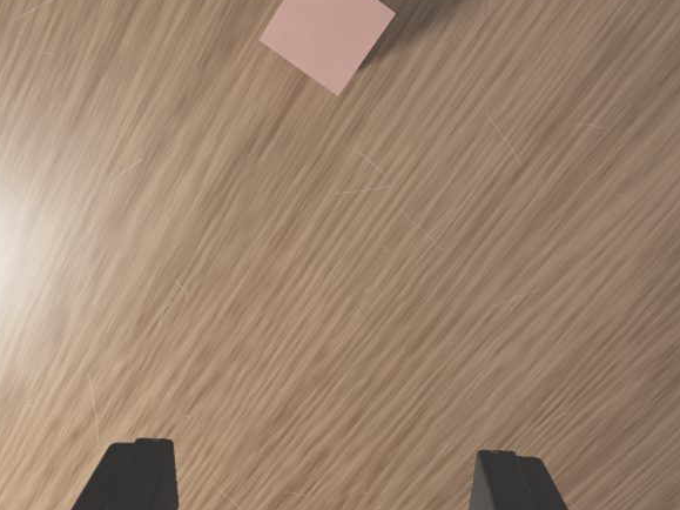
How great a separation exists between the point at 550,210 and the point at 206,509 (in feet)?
1.08

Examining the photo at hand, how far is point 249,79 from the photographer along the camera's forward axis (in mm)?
353

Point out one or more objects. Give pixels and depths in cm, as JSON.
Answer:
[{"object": "block", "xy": [327, 26], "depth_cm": 29.8}]

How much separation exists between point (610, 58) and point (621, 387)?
0.703ft

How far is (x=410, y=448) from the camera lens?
1.489ft

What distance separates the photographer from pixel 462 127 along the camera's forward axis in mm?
363

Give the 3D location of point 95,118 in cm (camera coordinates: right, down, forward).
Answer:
(-14.1, -7.9, 36.3)

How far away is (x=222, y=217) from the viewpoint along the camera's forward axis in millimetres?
386

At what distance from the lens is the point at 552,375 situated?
0.43 meters

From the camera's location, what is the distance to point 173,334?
1.377 feet

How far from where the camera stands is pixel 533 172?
0.37 meters

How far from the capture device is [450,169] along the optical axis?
373mm

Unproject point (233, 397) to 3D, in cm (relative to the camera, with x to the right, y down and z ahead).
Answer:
(-7.4, 9.9, 43.9)

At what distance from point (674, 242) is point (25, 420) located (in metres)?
0.45

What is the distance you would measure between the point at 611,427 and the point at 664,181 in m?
0.17
